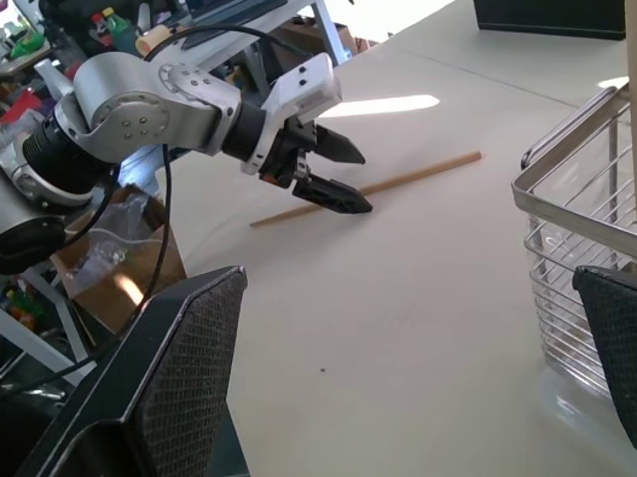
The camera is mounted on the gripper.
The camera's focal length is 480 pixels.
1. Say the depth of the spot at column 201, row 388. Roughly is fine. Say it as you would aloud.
Seven centimetres
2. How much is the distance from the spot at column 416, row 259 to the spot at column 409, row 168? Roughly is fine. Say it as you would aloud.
Twelve centimetres
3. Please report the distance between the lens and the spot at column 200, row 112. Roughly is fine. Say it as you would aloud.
Thirty-seven centimetres
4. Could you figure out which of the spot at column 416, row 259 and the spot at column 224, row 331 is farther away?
The spot at column 416, row 259
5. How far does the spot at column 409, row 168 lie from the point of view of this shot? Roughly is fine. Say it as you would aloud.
Forty-six centimetres
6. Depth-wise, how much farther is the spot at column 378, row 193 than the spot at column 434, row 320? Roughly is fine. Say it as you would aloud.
Thirteen centimetres
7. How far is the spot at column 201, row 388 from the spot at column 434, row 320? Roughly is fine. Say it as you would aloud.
Twenty-six centimetres
